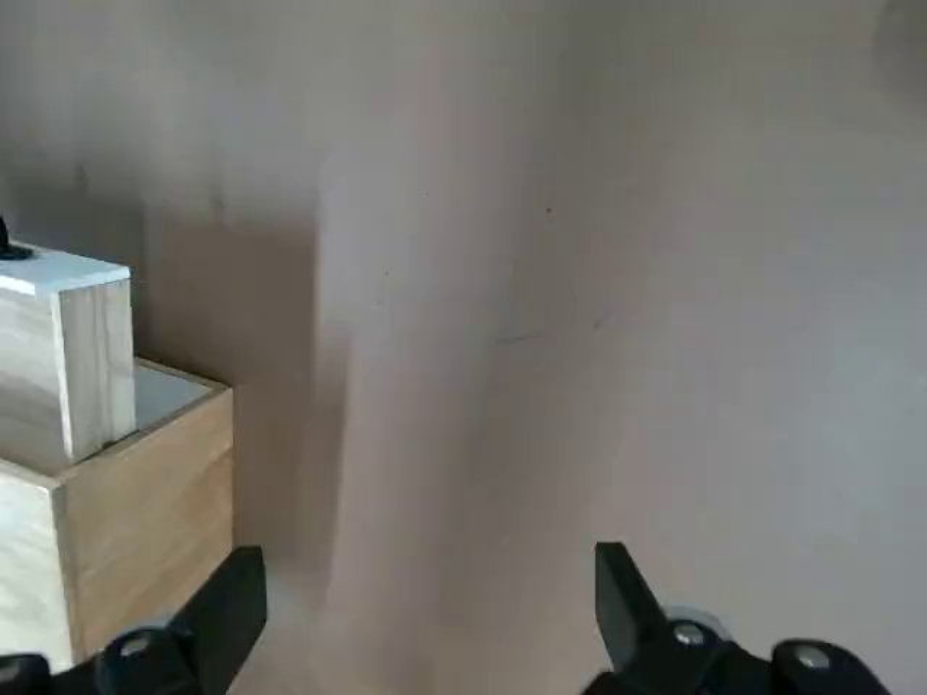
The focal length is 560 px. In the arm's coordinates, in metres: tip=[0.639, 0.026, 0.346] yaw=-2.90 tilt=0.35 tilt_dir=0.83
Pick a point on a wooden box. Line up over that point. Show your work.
Wooden box: at (65, 307)
Spot straight below the gripper: (576, 296)
Gap right in the image ≈ -0.345 m
Gap up in the image ≈ 0.008 m
Image right, in the arm's axes = (cos(yaw), sin(yaw)) = (cos(-2.90), sin(-2.90)) = (-0.971, -0.239)
Image up, in the arm's axes = (-sin(yaw), cos(yaw)) = (0.239, -0.971)
Move = gap right × image right + gap up × image up = -0.345 × (-0.971, -0.239) + 0.008 × (0.239, -0.971) = (0.337, 0.075) m
Goal = tip + move = (0.639, 0.026) + (0.337, 0.075) = (0.976, 0.101) m
Length of the move = √(0.337² + 0.075²) = 0.345 m
Lined up to begin with (within 0.02 m)? 0.345 ≥ 0.02, so no
